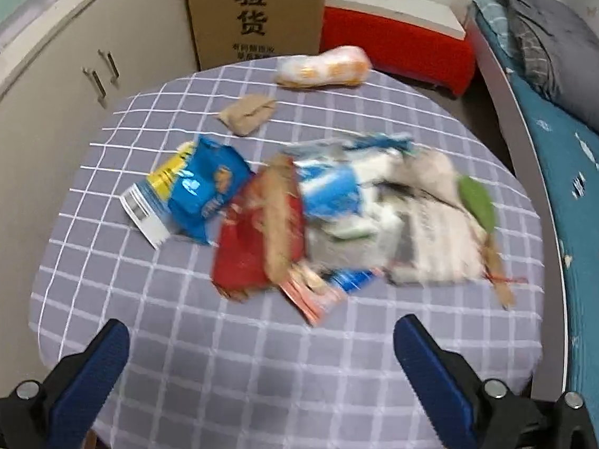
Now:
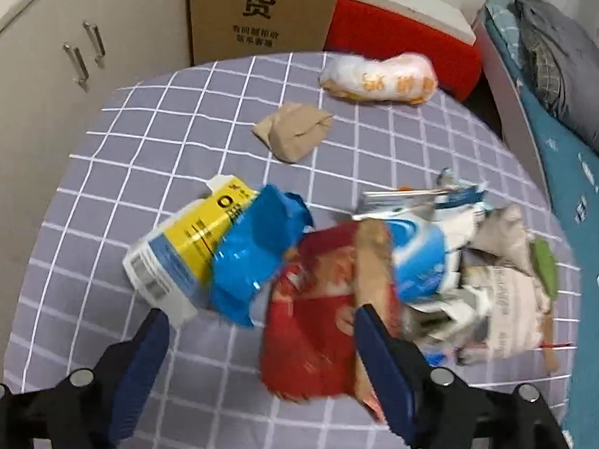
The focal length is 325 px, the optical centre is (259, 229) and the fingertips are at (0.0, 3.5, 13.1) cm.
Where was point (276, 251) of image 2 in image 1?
[210, 177]
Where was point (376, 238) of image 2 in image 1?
[279, 163]
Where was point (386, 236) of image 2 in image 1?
[288, 164]
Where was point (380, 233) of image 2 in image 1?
[283, 162]
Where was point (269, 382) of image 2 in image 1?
[217, 281]
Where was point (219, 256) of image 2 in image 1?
[175, 184]
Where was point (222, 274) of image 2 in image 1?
[177, 194]
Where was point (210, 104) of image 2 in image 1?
[189, 102]
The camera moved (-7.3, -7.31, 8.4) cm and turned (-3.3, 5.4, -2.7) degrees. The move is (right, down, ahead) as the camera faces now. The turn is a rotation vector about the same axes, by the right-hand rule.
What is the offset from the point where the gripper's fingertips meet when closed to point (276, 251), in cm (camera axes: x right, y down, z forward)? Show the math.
Match in image 1: (210, 177)
Lens distortion: small
Without the rotation = (210, 177) rotated by (3.3, -5.4, 2.7) degrees = (180, 153)
Disparity in y = 153 - 251 = -98 px
Pixels from centre = 153 - 229 = -76 px
Depth = (focal length · move down - pixels from centre · move ahead) / disparity = (325 · (-7.31) - (-76) · 8.4) / (-98) = (-2375.75 - (-638.4)) / (-98) = -1737.35 / (-98) = 17.7 cm
Right of the camera = (x - centre x) · depth / focal length = (276 - 259) · 17.7 / 325 = 0.9 cm
Down from the camera = (y - centre y) · depth / focal length = (251 - 229) · 17.7 / 325 = 1.2 cm
From the fingertips = (right, down, depth) - fingertips = (0.9, 1.2, 17.7) - (0.0, 3.5, 13.1) = (0.9, -2.3, 4.6) cm
Would closing now pinch that exact spot? no
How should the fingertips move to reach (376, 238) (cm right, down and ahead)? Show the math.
Match in image 1: (279, 163)
Lens distortion: small
Without the rotation = (279, 163) rotated by (3.3, -5.4, 2.7) degrees = (252, 144)
Disparity in x = 252 - 376 = -124 px
Pixels from centre = 252 - 259 = -7 px
Depth = (focal length · move right - pixels from centre · move ahead) / disparity = (325 · (-7.3) - (-7) · 8.4) / (-124) = (-2372.5 - (-58.8)) / (-124) = -2313.7 / (-124) = 18.7 cm
Right of the camera ≈ 7.0 cm
Down from the camera ≈ 0.5 cm
From the fingertips = (right, down, depth) - fingertips = (7.0, 0.5, 18.7) - (0.0, 3.5, 13.1) = (7.0, -3.0, 5.6) cm
Would closing now pinch that exact spot? no
